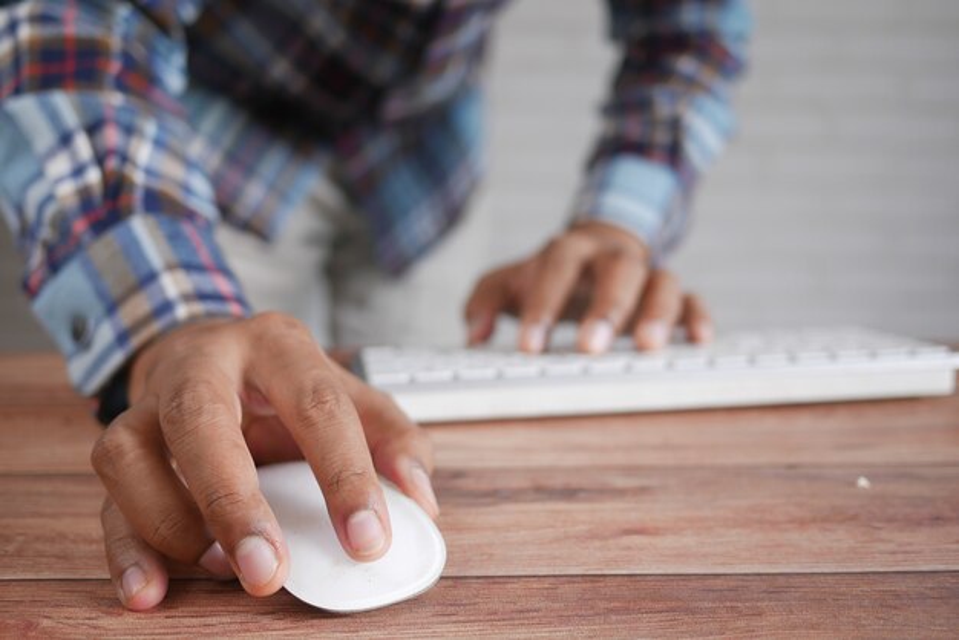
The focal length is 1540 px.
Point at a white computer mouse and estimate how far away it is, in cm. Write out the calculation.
Position in the image: (330, 558)
Opposite edges: (261, 489), (432, 585)
Apparent span = sqrt((432 - 261)^2 + (585 - 489)^2) = 196 px
Real span ≈ 6.3 cm
Depth = focal length * real span / apparent span = 1540 * 6.3 / 196 = 49.5 cm
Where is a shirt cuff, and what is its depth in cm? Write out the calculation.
Position in the image: (134, 293)
Opposite edges: (52, 337), (216, 248)
Apparent span = sqrt((216 - 52)^2 + (337 - 248)^2) = 187 px
Real span ≈ 8.2 cm
Depth = focal length * real span / apparent span = 1540 * 8.2 / 187 = 67.5 cm
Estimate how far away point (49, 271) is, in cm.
70.2
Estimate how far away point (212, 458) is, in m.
0.50
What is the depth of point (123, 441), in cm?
52.7
